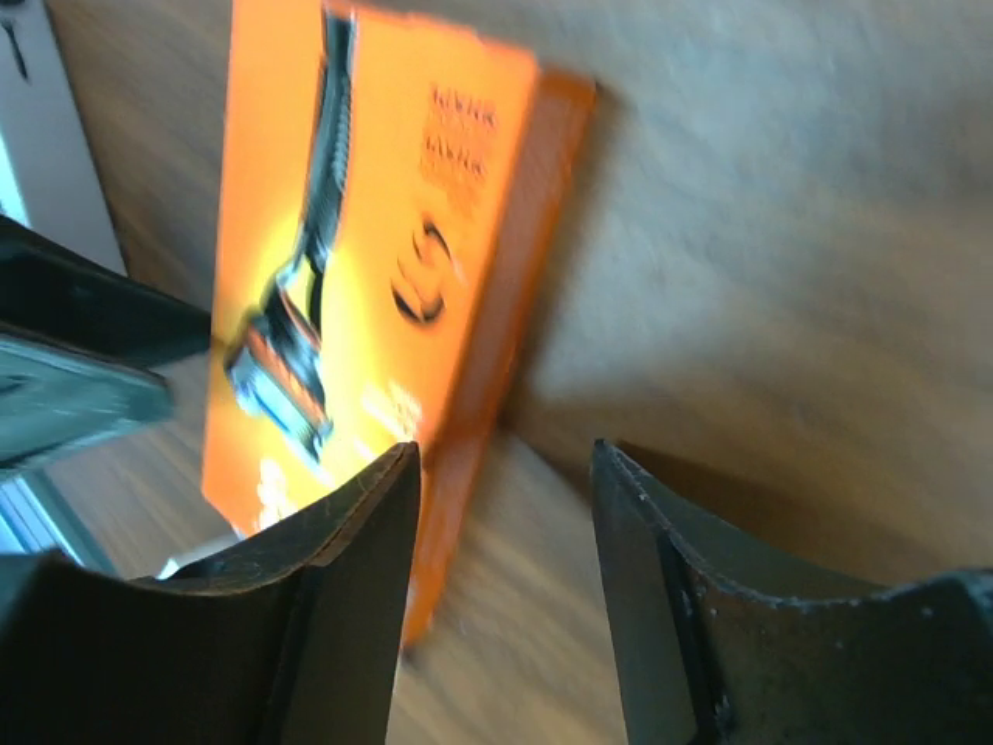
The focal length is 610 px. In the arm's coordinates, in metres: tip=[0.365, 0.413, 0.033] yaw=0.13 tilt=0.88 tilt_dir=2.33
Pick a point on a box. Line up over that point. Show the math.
Box: at (401, 146)
Going straight down, the gripper lands at: (539, 439)
Gap right in the image ≈ -0.020 m
Gap up in the image ≈ 0.072 m
Image right, in the arm's axes = (cos(yaw), sin(yaw)) = (cos(0.13), sin(0.13)) = (0.992, 0.130)
Image up, in the arm's axes = (-sin(yaw), cos(yaw)) = (-0.130, 0.992)
Move = gap right × image right + gap up × image up = -0.020 × (0.992, 0.130) + 0.072 × (-0.130, 0.992) = (-0.029, 0.069) m
New position = tip + move = (0.365, 0.413) + (-0.029, 0.069) = (0.336, 0.482) m
Length of the move = √((-0.029)² + 0.069²) = 0.075 m
Lined up before the move (within 0.02 m)? 0.075 ≥ 0.02, so no
